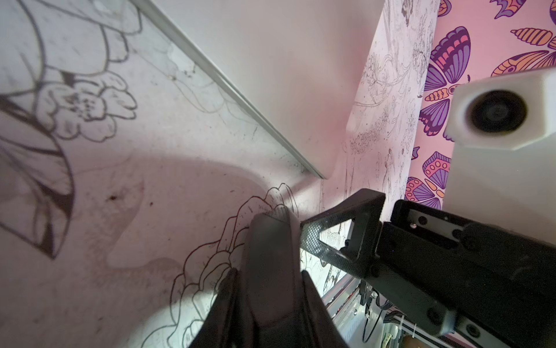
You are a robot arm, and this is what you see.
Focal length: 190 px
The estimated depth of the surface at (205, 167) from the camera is 87 mm.
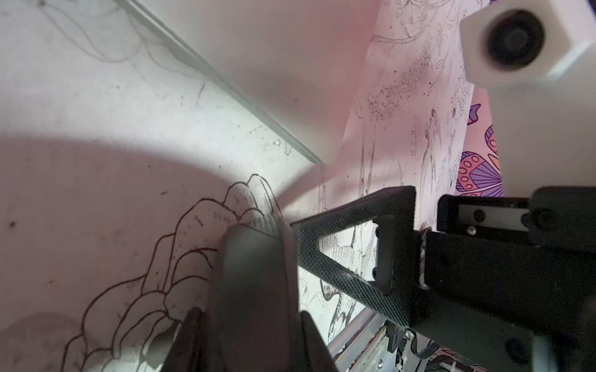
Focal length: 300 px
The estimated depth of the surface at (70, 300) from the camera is 71 mm.
